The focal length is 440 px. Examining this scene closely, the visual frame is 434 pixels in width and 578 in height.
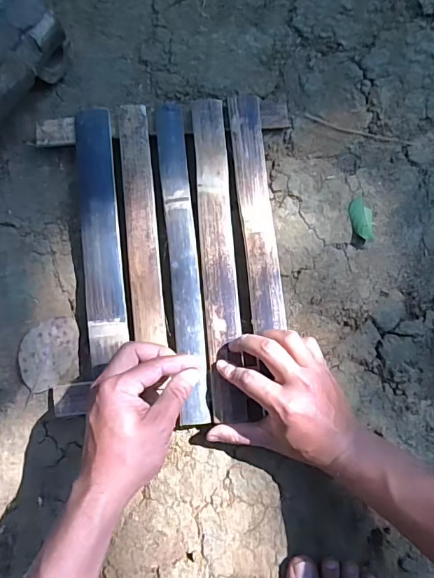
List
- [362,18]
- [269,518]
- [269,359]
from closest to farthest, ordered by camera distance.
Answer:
[269,359], [269,518], [362,18]

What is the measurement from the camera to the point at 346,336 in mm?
483

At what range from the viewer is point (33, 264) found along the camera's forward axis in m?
0.490

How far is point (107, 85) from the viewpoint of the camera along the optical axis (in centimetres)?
53.6

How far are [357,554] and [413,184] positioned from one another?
407mm

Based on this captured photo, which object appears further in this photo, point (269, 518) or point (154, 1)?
point (154, 1)

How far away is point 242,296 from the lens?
46.2 cm

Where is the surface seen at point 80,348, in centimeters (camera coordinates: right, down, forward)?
(-14.7, 6.4, 47.1)

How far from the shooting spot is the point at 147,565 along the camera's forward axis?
43.2 centimetres

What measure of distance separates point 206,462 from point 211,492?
30mm

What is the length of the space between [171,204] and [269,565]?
382mm

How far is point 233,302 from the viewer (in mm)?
458

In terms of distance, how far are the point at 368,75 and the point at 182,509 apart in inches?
21.05

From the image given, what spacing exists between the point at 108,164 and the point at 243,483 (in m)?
0.371

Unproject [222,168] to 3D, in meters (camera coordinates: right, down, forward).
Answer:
(0.006, -0.133, 0.481)

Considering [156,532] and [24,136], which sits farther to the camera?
[24,136]

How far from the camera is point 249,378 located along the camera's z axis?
40.7cm

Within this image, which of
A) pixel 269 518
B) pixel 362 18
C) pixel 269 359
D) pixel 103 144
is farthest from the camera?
pixel 362 18

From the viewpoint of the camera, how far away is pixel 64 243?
49.5 centimetres

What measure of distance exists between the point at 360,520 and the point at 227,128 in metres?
0.442

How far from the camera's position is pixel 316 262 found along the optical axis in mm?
495

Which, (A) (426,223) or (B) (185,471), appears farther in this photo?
(A) (426,223)

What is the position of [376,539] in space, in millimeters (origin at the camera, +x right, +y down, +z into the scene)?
(164, 256, 446)
